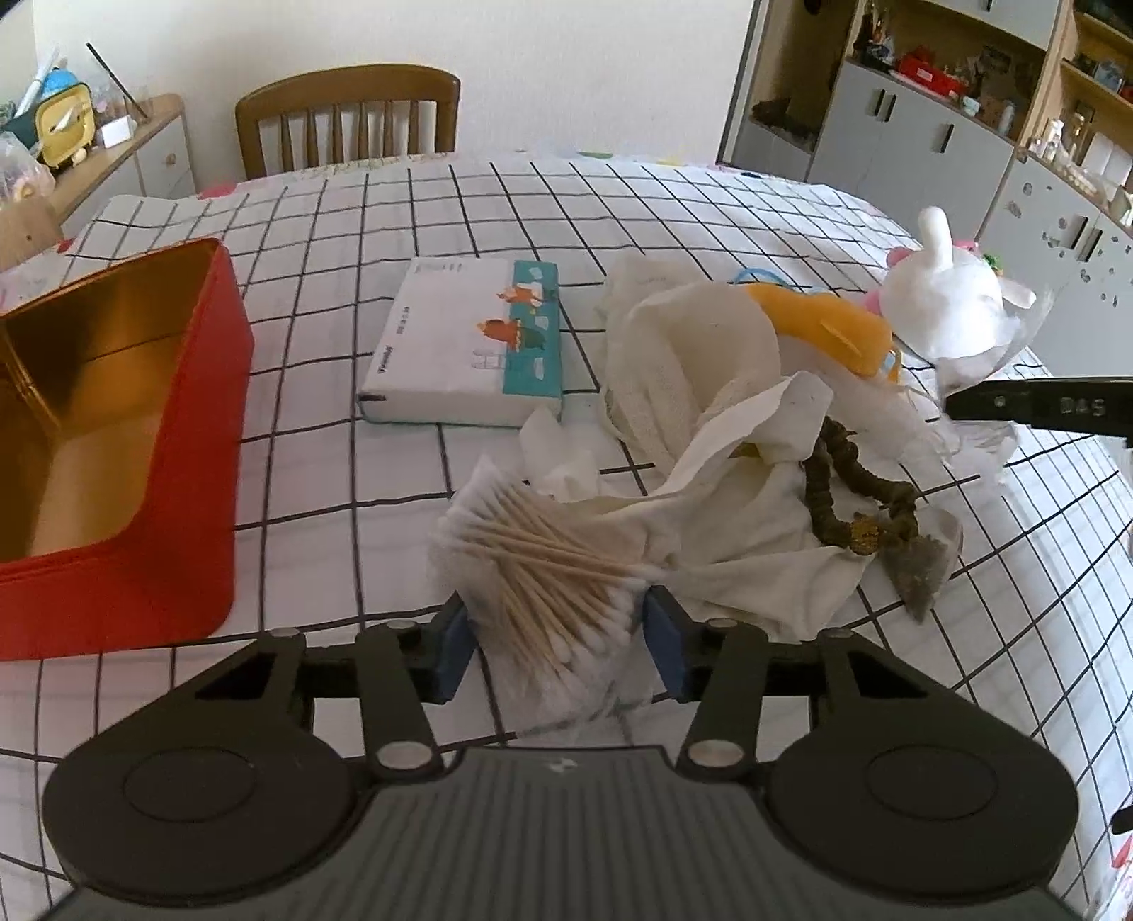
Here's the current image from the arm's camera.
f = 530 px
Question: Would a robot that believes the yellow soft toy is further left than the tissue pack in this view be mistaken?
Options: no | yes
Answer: yes

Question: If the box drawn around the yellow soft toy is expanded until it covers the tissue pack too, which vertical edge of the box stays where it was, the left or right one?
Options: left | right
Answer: right

